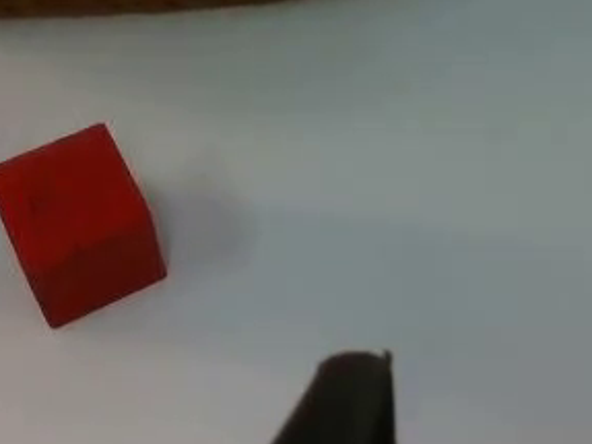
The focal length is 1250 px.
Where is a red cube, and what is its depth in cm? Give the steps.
Location: (69, 201)
Edge pixels: (45, 146), (111, 300)
Span in pixels = √((111 − 45)² + (300 − 146)²) = 168 px
Real span ≈ 6.5 cm
Depth = focal length × real span / span in pixels = 1250 × 6.5 / 168 = 48.4 cm
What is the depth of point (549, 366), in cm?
48.9
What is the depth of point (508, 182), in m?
0.542
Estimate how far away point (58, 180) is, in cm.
48.0
